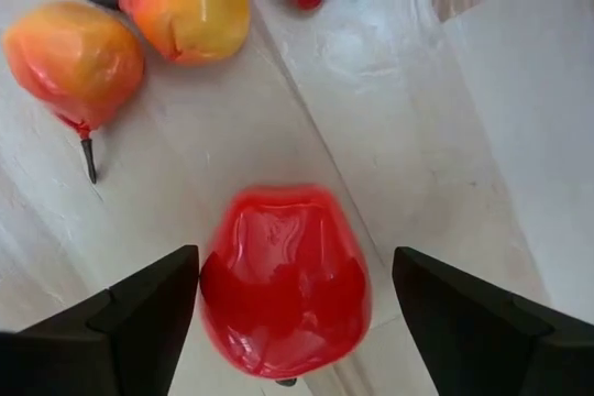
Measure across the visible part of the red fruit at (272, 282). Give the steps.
Physical size ≈ 4.7 cm
Opposite edges: (200, 289), (367, 275)
Size in pixels = √((367 − 200)² + (289 − 275)²) = 168 px
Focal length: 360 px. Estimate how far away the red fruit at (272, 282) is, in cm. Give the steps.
Distance = focal length × physical size / size in pixels = 360 × 4.7 / 168 = 10.1 cm
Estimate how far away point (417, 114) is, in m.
0.107
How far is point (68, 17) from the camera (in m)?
0.082
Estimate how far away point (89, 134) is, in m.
0.112
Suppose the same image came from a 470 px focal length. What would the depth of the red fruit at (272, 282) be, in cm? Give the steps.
Distance = focal length × physical size / size in pixels = 470 × 4.7 / 168 = 13.1 cm
